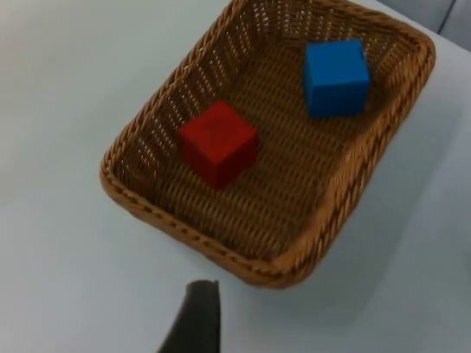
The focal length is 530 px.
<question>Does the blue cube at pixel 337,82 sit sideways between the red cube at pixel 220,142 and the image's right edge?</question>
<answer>yes</answer>
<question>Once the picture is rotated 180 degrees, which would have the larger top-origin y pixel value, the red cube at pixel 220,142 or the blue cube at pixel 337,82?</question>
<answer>the blue cube</answer>
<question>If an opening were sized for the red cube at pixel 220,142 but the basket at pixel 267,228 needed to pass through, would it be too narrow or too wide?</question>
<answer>too narrow</answer>
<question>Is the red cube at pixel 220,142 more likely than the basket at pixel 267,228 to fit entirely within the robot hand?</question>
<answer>yes</answer>
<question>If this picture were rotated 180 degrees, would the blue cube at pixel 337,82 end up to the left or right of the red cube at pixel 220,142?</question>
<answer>left</answer>
